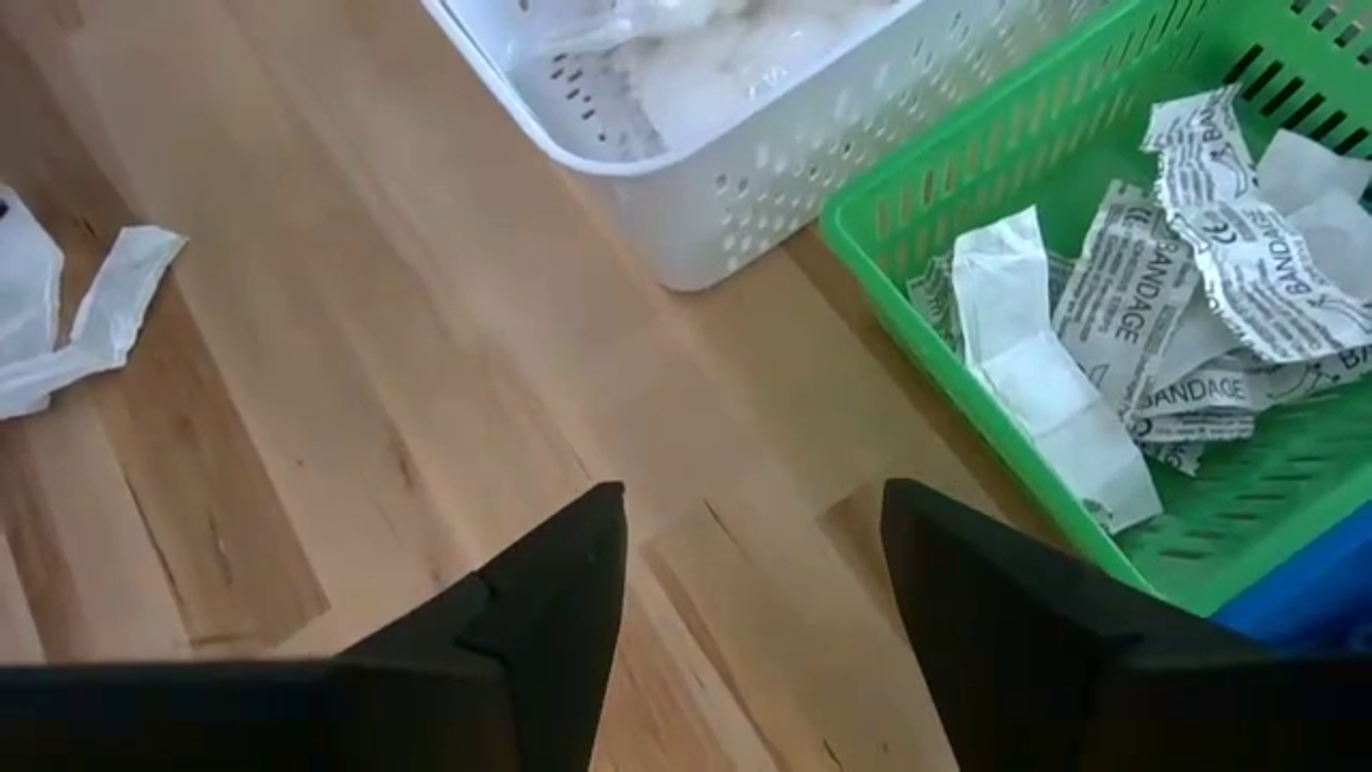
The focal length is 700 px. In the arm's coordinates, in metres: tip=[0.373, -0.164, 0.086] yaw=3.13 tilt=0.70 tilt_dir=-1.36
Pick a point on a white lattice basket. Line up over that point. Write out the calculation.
White lattice basket: at (702, 202)
Going straight down, the gripper lands at: (796, 554)
Gap right in the picture ≈ -0.016 m
Gap up in the picture ≈ 0.073 m
Picture right, in the arm's axes = (cos(yaw), sin(yaw)) = (cos(3.13), sin(3.13)) = (-1.000, 0.012)
Picture up, in the arm's axes = (-sin(yaw), cos(yaw)) = (-0.012, -1.000)
Move = gap right × picture right + gap up × picture up = -0.016 × (-1.000, 0.012) + 0.073 × (-0.012, -1.000) = (0.015, -0.073) m
New position = tip + move = (0.373, -0.164) + (0.015, -0.073) = (0.388, -0.237) m
Length of the move = √(0.015² + (-0.073)²) = 0.075 m
Lined up already (within 0.02 m)? 0.075 ≥ 0.02, so no
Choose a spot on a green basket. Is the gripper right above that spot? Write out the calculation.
Green basket: at (1036, 142)
Going straight down, the gripper lands at: (796, 554)
Gap right in the picture ≈ 0.069 m
Gap up in the picture ≈ 0.104 m
Picture right, in the arm's axes = (cos(yaw), sin(yaw)) = (cos(3.13), sin(3.13)) = (-1.000, 0.012)
Picture up, in the arm's axes = (-sin(yaw), cos(yaw)) = (-0.012, -1.000)
Move = gap right × picture right + gap up × picture up = 0.069 × (-1.000, 0.012) + 0.104 × (-0.012, -1.000) = (-0.070, -0.103) m
New position = tip + move = (0.373, -0.164) + (-0.070, -0.103) = (0.303, -0.267) m
Length of the move = √((-0.070)² + (-0.103)²) = 0.125 m
Lined up (within 0.02 m)? 0.125 ≥ 0.02, so no
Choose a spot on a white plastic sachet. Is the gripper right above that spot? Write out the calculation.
White plastic sachet: at (1021, 363)
Going straight down, the gripper lands at: (796, 554)
Gap right in the picture ≈ 0.060 m
Gap up in the picture ≈ 0.046 m
Picture right, in the arm's axes = (cos(yaw), sin(yaw)) = (cos(3.13), sin(3.13)) = (-1.000, 0.012)
Picture up, in the arm's axes = (-sin(yaw), cos(yaw)) = (-0.012, -1.000)
Move = gap right × picture right + gap up × picture up = 0.060 × (-1.000, 0.012) + 0.046 × (-0.012, -1.000) = (-0.061, -0.045) m
New position = tip + move = (0.373, -0.164) + (-0.061, -0.045) = (0.312, -0.209) m
Length of the move = √((-0.061)² + (-0.045)²) = 0.076 m
Lined up (within 0.02 m)? 0.076 ≥ 0.02, so no
